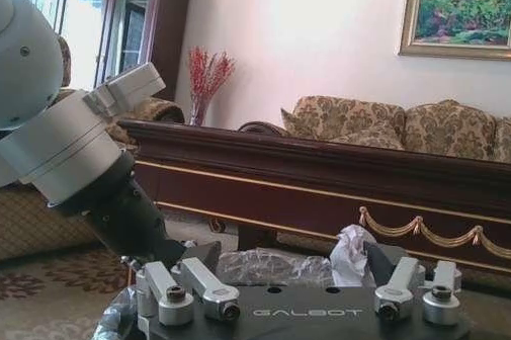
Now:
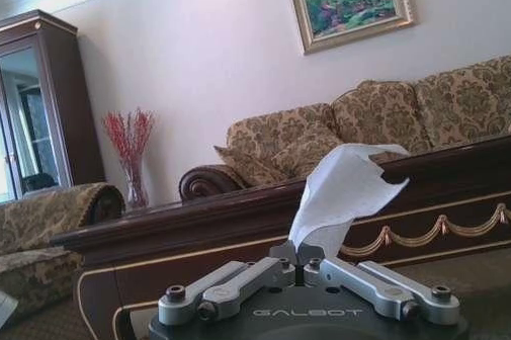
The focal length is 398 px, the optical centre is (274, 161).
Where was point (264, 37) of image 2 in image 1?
[365, 25]
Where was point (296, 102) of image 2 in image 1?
[373, 97]
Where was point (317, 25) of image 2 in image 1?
[421, 30]
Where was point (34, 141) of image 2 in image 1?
[124, 51]
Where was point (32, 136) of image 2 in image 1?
[124, 46]
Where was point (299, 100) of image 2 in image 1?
[376, 96]
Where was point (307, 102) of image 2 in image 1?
[383, 100]
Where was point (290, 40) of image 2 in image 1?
[390, 36]
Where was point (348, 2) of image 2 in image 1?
[462, 17]
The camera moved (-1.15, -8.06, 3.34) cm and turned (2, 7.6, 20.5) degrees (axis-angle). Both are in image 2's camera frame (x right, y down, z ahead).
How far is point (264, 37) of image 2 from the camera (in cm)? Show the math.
Same point in image 1: (365, 25)
Lens distortion: small
With the camera's turn undone = (365, 25) rotated by (-2, -7.6, -20.5) degrees = (262, 28)
Disparity in y = 28 - 37 = -9 px, too small to triangulate
Estimated depth ~ 299.2 cm
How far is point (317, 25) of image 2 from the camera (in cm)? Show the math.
Same point in image 1: (421, 30)
Lens distortion: small
With the camera's turn undone = (421, 30) rotated by (-2, -7.6, -20.5) degrees = (314, 17)
Disparity in y = 17 - 25 = -8 px, too small to triangulate
Estimated depth ~ 291.0 cm
